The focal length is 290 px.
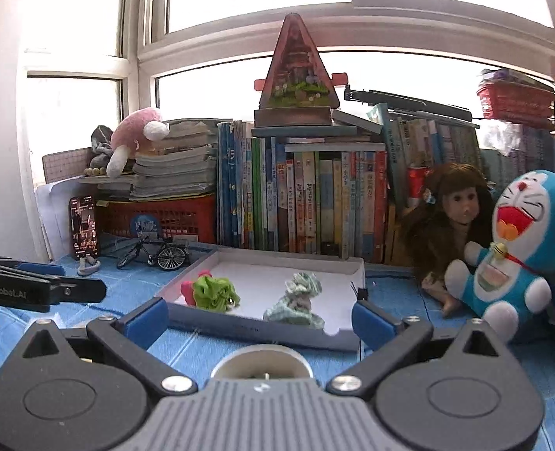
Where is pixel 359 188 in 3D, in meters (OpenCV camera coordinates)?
(0.170, -0.077, 0.585)

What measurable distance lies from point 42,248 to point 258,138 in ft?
1.959

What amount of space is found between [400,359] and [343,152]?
1.805ft

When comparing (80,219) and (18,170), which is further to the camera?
(80,219)

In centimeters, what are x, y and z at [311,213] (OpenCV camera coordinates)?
(7.4, -2.6, 62.5)

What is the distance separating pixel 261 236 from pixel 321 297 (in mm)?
239

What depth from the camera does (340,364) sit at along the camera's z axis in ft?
1.021

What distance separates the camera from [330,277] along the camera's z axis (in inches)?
20.86

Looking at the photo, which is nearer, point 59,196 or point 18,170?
point 18,170

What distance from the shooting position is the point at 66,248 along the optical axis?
618mm

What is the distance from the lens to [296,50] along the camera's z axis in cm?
58.9

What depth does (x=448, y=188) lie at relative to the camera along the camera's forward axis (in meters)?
0.424

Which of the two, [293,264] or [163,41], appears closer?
[293,264]

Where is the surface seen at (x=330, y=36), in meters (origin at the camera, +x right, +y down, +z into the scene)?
(0.145, -0.492, 0.635)

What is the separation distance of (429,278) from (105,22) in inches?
44.71

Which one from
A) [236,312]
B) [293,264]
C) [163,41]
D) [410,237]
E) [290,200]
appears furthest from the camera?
[163,41]

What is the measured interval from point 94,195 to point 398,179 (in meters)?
0.752

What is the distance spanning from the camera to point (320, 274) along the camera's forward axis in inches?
21.44

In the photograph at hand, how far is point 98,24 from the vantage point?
627 mm

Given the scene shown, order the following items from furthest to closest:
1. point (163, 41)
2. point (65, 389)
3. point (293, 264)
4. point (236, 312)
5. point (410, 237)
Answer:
point (163, 41), point (293, 264), point (410, 237), point (236, 312), point (65, 389)

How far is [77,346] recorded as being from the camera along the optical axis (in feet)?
0.222

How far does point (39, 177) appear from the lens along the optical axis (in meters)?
0.543

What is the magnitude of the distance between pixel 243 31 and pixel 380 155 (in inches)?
20.53
